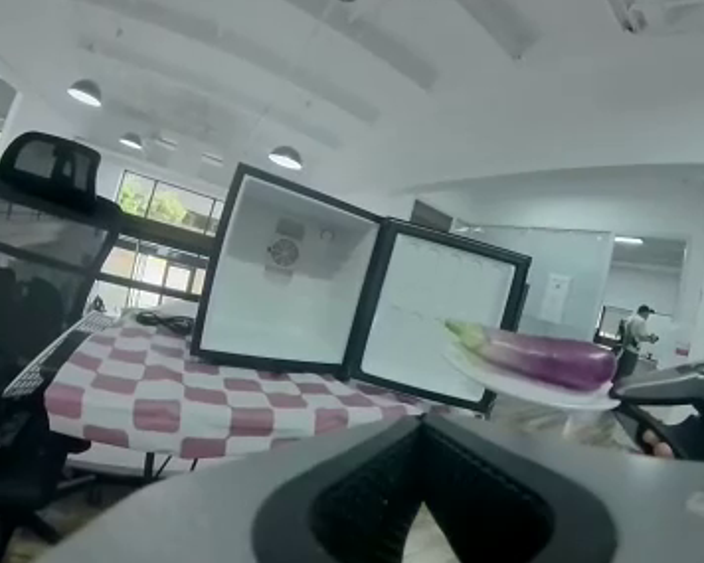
What depth does the camera see the eggplant located at (544, 350) at? Give it in metres.

0.21 meters

Find the distance between the spot at pixel (445, 60) and the camera. Give it in metres.

2.92 meters

distance from the spot at pixel (635, 176) to the eggplant located at (544, 350)? Give it in metres.

2.39 meters

What's the depth to the spot at pixel (220, 64)? Give it in metres.

3.59 meters

Is the distance from the camera to the spot at pixel (497, 6) greater than the distance to the spot at pixel (635, 176)? Answer yes or no.

yes

